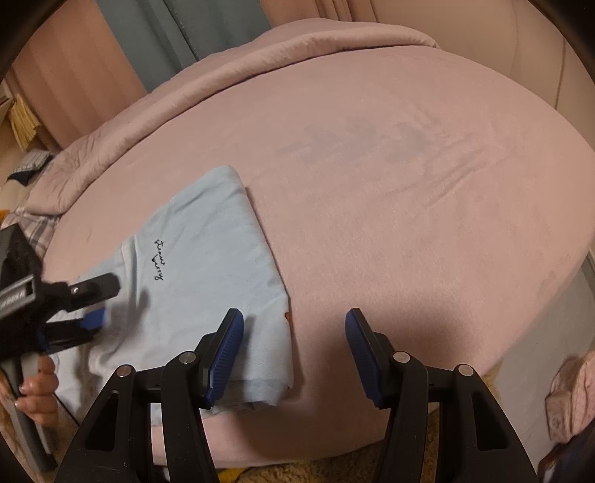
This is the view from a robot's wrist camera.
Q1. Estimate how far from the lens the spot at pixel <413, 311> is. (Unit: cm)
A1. Approximately 10.3 centimetres

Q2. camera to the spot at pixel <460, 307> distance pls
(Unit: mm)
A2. Approximately 96 millimetres

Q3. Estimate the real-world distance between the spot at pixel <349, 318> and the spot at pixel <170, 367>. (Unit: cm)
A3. Approximately 7.9 centimetres

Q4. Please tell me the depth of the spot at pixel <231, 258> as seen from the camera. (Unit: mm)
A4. Approximately 147 millimetres

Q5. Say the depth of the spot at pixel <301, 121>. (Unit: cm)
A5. Approximately 23.8 centimetres

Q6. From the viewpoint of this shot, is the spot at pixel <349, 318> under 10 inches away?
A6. Yep

